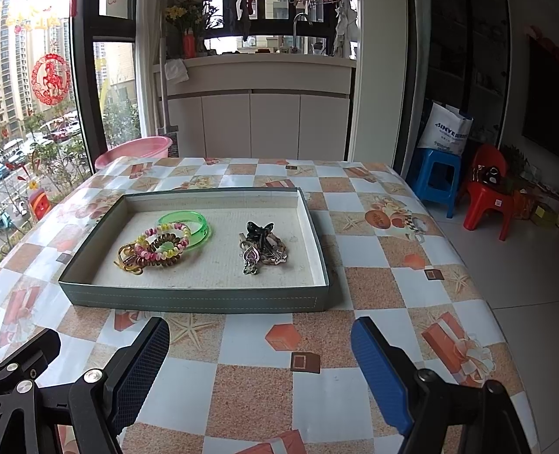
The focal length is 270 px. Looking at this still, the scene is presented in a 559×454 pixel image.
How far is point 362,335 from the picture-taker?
9.7cm

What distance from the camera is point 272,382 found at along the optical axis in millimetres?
190

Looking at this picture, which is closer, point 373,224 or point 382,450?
point 382,450

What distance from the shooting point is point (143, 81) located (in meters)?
1.296

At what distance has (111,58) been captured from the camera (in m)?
1.060

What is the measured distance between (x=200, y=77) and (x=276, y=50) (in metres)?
0.736

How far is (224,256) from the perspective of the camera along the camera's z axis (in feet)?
1.030

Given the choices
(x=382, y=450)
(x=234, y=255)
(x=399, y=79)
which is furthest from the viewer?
(x=399, y=79)

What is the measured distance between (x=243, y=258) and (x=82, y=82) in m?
1.296

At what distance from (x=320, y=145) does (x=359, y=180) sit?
1.129 metres

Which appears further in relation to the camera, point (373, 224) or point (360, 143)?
point (360, 143)

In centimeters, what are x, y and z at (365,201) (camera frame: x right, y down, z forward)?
(15.0, -4.5, 45.0)

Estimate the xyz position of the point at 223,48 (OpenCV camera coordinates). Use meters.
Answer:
(-0.388, -1.363, 1.665)

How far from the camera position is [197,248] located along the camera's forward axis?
0.324 metres

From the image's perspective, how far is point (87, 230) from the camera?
35.0 cm

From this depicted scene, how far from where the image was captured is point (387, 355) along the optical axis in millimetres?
78

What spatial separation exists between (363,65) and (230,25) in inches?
40.74

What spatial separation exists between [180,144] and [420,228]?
60.94 inches

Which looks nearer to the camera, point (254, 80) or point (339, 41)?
point (254, 80)

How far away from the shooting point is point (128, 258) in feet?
0.930

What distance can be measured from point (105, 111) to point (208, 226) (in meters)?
1.282

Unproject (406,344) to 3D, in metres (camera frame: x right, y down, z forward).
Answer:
(0.125, 0.110, 0.219)

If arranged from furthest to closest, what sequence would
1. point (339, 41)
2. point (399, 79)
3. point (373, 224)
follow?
point (339, 41)
point (399, 79)
point (373, 224)
